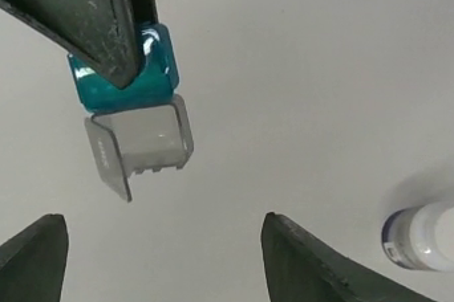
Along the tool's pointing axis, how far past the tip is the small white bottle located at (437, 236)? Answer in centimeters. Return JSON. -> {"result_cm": 10.2}
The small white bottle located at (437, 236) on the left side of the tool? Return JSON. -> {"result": false}
